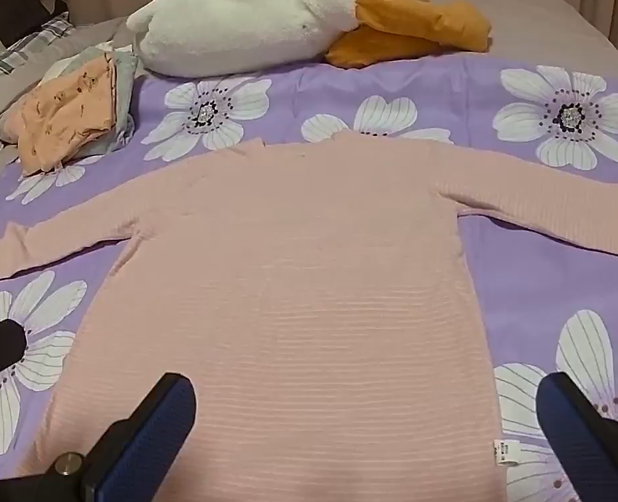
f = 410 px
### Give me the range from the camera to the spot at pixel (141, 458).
The spot at pixel (141, 458) sits 82 mm from the camera.

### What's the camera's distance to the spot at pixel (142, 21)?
In camera coordinates, the spot at pixel (142, 21) has a depth of 631 mm.

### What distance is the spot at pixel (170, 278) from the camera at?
The distance from the camera to the spot at pixel (170, 278) is 408 mm.

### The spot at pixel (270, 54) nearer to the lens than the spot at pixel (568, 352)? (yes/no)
No

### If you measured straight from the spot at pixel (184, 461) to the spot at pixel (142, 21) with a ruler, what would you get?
A string stretched from the spot at pixel (184, 461) to the spot at pixel (142, 21) would measure 719 mm.

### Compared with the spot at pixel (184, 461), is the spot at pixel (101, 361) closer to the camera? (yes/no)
No

